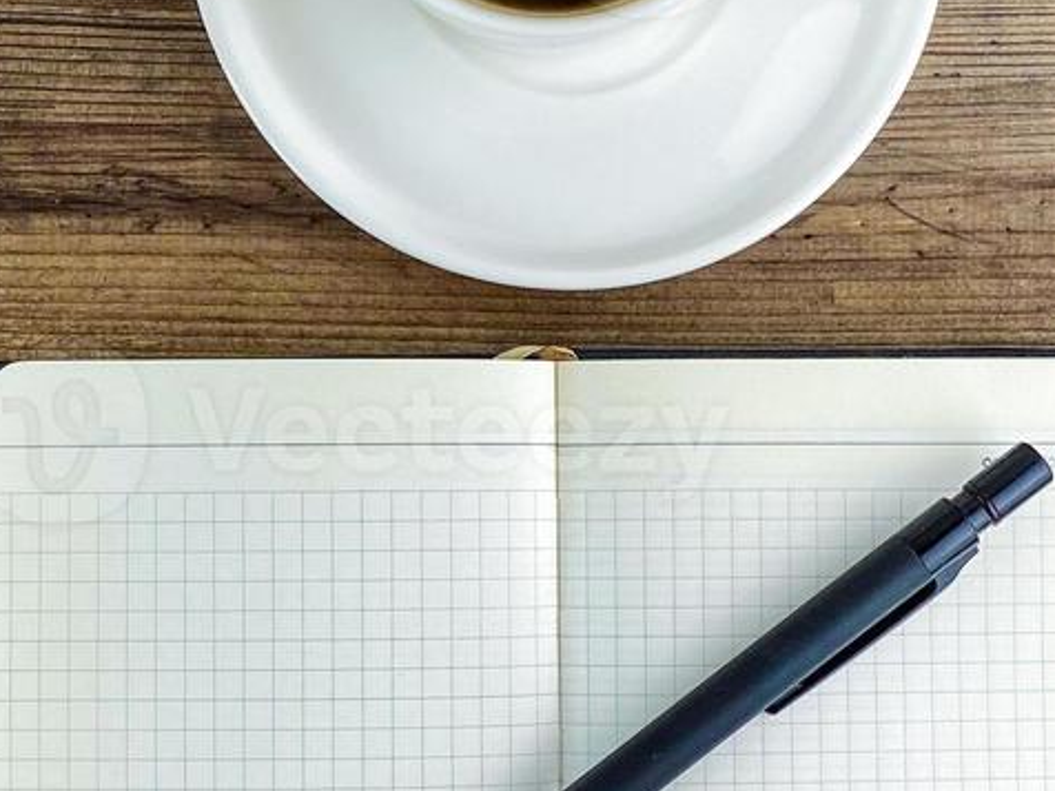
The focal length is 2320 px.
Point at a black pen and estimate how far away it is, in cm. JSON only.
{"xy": [692, 732], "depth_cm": 35.4}
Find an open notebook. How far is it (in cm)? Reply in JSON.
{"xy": [433, 701], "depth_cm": 36.6}
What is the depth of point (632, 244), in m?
0.34
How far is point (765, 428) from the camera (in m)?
0.36
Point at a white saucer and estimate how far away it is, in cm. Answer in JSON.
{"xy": [526, 134], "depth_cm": 34.1}
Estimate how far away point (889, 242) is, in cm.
38.8
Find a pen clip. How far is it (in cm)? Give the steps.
Position in the image: (876, 634)
Edge pixels: (767, 712), (976, 552)
Apparent size = sqrt((976 - 767)^2 + (712 - 552)^2) = 263 px
Real size ≈ 4.1 cm
Depth = focal length * real size / apparent size = 2320 * 4.1 / 263 = 36.2 cm
